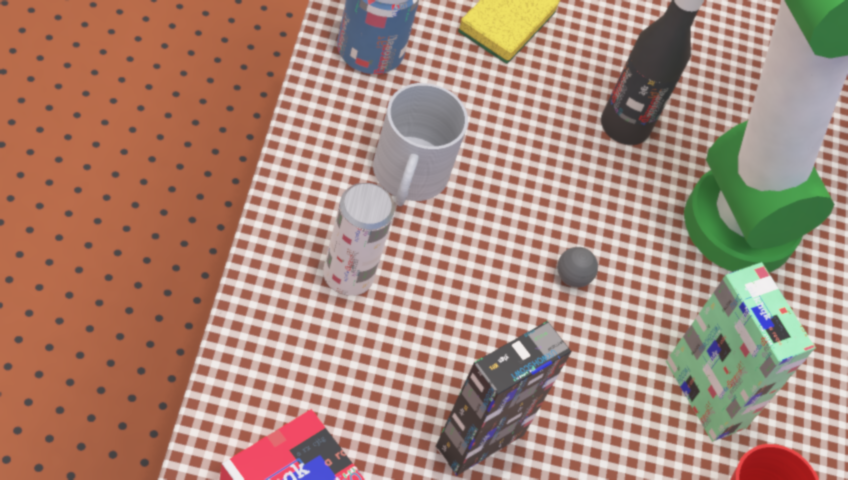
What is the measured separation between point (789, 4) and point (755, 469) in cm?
44.8

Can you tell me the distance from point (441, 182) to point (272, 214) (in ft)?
0.60

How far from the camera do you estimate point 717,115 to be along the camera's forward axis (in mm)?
1714

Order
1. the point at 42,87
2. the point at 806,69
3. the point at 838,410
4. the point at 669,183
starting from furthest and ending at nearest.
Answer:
the point at 42,87
the point at 669,183
the point at 838,410
the point at 806,69

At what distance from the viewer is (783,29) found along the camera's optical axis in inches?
51.16

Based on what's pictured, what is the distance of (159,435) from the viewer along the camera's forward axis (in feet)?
6.91

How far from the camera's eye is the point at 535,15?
1713mm

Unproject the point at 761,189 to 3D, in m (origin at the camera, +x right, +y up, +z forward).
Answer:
(0.345, 0.052, 1.507)

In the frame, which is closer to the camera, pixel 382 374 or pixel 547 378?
pixel 547 378

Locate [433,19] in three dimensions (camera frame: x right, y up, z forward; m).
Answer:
(0.011, 0.256, 1.713)

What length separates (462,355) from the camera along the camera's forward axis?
1.48 meters

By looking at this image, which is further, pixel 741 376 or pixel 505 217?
pixel 505 217

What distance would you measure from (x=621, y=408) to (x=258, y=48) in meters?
1.24

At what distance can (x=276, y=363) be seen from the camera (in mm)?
1441

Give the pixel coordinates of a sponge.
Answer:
(506, 24)

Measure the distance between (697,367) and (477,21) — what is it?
1.596 feet

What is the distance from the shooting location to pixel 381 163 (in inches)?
61.16

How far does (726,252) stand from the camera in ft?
5.16

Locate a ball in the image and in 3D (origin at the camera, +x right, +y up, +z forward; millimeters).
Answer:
[577,266], at (158, -27, 1519)
